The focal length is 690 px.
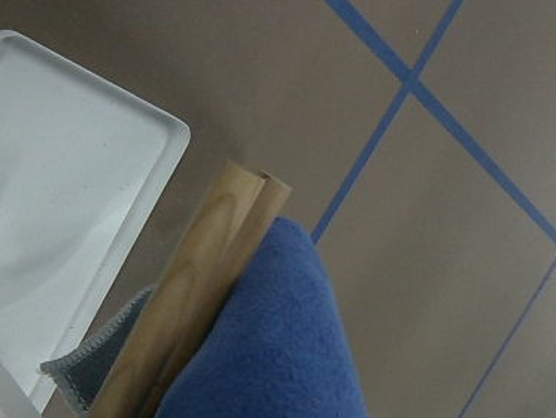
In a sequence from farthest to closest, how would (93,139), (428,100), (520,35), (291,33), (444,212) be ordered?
(444,212)
(520,35)
(428,100)
(291,33)
(93,139)

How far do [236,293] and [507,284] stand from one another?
52.3 cm

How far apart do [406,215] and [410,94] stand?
0.10 meters

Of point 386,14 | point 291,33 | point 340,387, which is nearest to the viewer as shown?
point 340,387

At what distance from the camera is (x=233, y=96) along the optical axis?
373 millimetres

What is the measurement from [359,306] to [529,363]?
15.88 inches

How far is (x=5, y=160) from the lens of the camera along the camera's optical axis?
307mm

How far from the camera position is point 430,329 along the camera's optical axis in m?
0.63

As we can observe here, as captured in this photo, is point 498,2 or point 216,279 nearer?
point 216,279

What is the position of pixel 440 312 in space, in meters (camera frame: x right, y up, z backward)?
(0.149, -0.095, -0.626)

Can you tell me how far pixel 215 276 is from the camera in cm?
22.5

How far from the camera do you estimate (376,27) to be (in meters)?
0.42

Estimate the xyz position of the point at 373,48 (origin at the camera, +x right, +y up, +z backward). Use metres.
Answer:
(0.059, 0.098, -0.426)

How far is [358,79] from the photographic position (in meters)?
0.43

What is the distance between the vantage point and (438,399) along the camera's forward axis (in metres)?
0.70

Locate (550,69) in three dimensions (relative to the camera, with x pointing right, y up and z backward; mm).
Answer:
(228, 117, -572)

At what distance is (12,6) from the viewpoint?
0.28 meters

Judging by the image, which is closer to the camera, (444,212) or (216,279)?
(216,279)

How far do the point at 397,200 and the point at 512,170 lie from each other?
0.15 metres

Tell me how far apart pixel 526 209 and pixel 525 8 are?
21.3 cm

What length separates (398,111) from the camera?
1.532ft

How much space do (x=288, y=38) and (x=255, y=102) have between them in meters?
0.04

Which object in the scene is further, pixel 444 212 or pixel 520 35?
pixel 444 212
